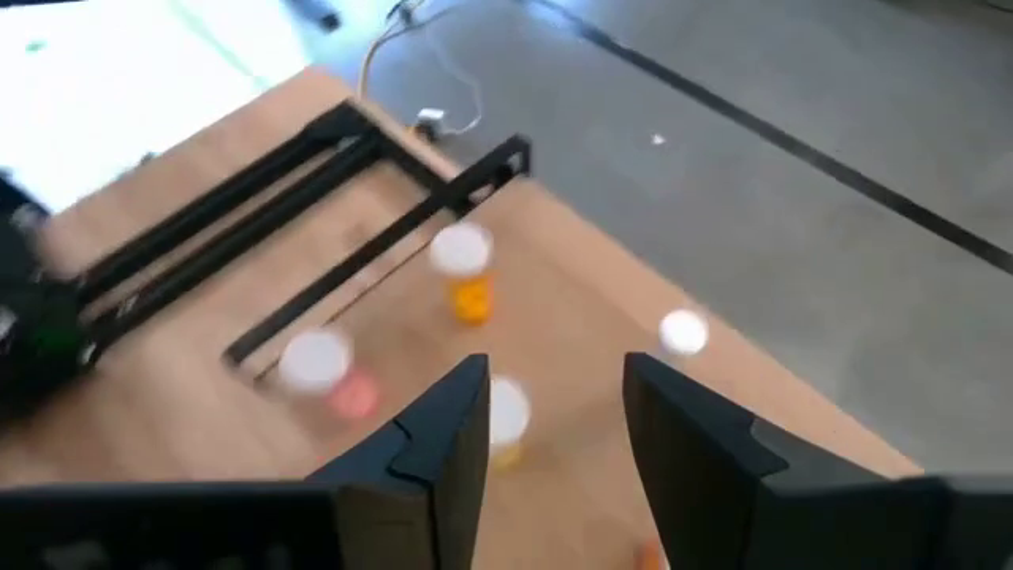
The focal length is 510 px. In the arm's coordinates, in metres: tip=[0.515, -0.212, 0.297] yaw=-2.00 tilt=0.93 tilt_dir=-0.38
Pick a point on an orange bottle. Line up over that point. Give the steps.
Orange bottle: pixel (464, 273)
Spot straight below the gripper: (558, 503)
Offset right in the picture ≈ -0.039 m
Offset up in the picture ≈ 0.085 m
Picture right, in the arm's axes = (cos(yaw), sin(yaw)) = (cos(-2.00), sin(-2.00)) = (-0.416, -0.909)
Picture up, in the arm's axes = (-sin(yaw), cos(yaw)) = (0.909, -0.416)
Move = offset right * picture right + offset up * picture up = -0.039 * (-0.416, -0.909) + 0.085 * (0.909, -0.416) = (0.093, 0.000) m
New position = tip + move = (0.515, -0.212) + (0.093, 0.000) = (0.608, -0.212) m
Distance to move = sqrt(0.093^2 + 0.000^2) = 0.093 m
Lined up already (within 0.02 m)? 0.093 >= 0.02, so no
